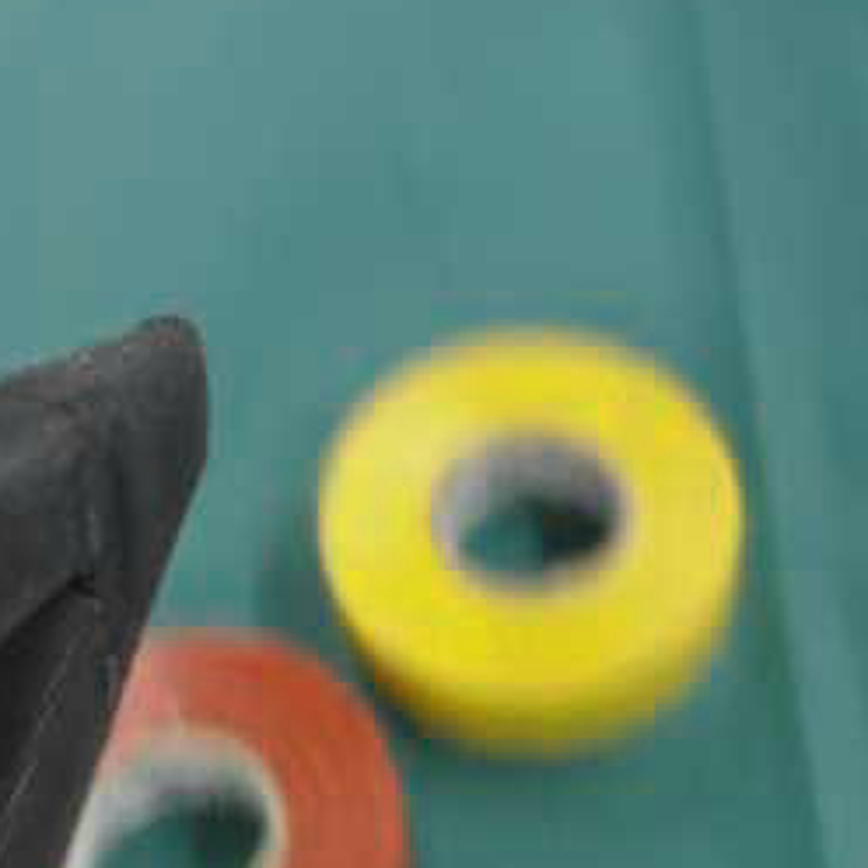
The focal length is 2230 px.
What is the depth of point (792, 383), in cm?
43.4
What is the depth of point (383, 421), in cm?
40.6
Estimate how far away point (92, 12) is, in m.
0.494
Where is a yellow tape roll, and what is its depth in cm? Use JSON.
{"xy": [572, 659], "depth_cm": 37.6}
